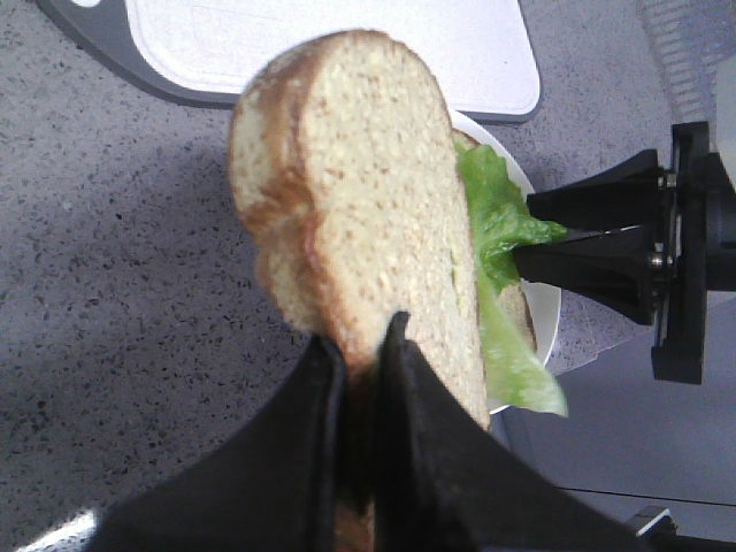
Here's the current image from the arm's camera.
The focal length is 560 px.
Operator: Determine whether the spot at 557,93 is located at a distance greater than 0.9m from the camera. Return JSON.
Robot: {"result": false}
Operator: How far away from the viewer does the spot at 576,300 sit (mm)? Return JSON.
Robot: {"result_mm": 407}
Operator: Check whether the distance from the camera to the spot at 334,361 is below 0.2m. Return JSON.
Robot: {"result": true}
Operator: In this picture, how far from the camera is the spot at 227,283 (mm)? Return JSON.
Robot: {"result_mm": 260}
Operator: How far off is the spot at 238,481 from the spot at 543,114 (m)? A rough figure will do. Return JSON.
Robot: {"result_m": 0.43}
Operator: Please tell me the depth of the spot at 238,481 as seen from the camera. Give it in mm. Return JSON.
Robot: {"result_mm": 66}
